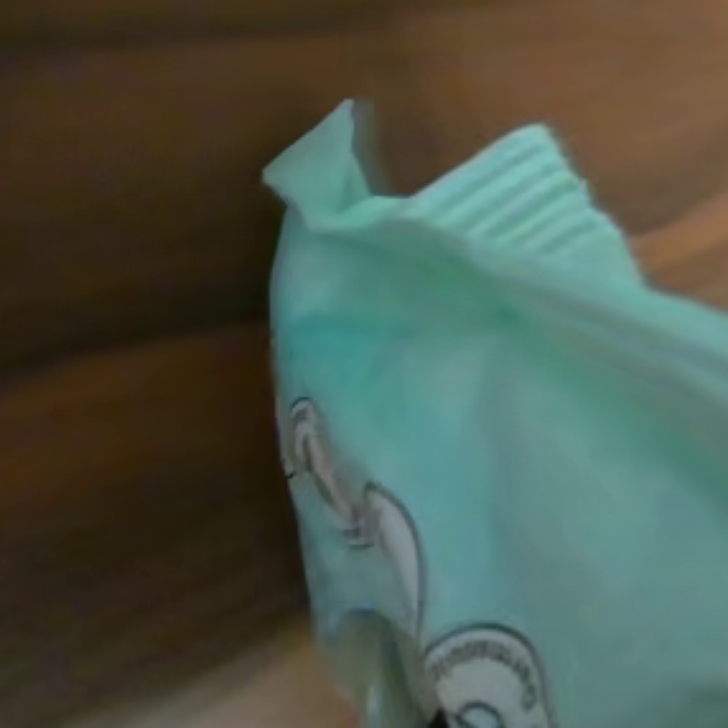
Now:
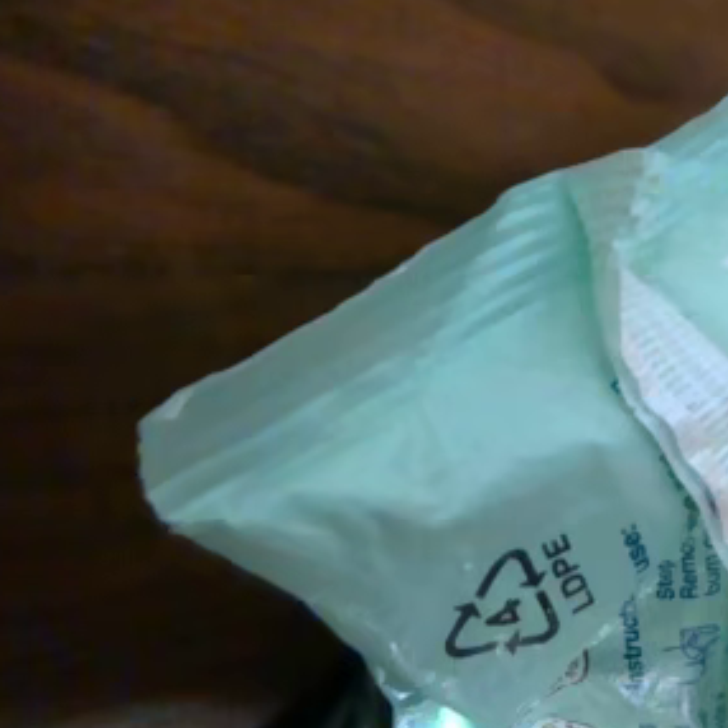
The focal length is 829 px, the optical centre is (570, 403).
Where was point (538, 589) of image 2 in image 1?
moved
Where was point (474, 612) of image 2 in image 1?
moved
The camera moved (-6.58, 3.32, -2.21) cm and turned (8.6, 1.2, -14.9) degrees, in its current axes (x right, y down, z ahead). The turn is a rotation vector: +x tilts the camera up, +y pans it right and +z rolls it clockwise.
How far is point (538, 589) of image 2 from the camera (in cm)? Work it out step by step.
Same point in image 1: it moved, so can't triangulate
Depth by eye ≈ 7.0 cm
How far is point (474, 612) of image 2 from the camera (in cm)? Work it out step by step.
Same point in image 1: it moved, so can't triangulate
Depth by eye ≈ 6.9 cm
